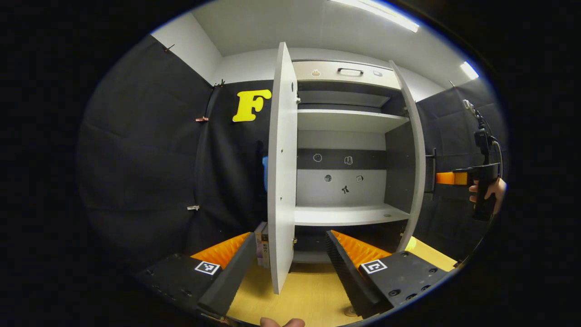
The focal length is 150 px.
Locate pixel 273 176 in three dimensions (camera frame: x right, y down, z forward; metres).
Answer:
(-0.025, 0.020, 0.228)

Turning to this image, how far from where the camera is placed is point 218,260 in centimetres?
8.2

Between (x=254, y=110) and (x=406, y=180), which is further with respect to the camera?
(x=254, y=110)

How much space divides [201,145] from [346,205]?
1050 millimetres

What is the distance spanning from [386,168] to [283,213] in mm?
692

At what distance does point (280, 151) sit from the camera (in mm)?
257

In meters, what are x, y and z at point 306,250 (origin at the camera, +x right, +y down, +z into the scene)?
(0.074, 0.439, 0.549)

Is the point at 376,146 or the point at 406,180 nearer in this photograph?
the point at 406,180

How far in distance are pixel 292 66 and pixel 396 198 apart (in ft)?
2.499

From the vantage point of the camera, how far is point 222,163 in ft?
3.148

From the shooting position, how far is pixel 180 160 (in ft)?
2.400

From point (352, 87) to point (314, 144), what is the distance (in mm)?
386

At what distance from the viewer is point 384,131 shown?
653mm

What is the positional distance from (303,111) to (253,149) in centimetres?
57.1

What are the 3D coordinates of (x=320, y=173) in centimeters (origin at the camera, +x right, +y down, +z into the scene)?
(16.1, 4.9, 74.2)

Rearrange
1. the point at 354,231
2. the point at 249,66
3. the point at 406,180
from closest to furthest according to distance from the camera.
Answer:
the point at 406,180 → the point at 354,231 → the point at 249,66

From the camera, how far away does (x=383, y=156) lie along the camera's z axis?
689 mm

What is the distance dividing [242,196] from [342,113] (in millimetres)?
856

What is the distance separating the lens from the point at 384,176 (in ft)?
2.249

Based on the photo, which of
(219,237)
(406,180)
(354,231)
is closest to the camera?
(406,180)

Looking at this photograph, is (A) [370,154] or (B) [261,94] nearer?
(A) [370,154]

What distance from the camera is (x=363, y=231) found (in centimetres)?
67.1

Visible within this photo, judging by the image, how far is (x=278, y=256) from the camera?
229 mm
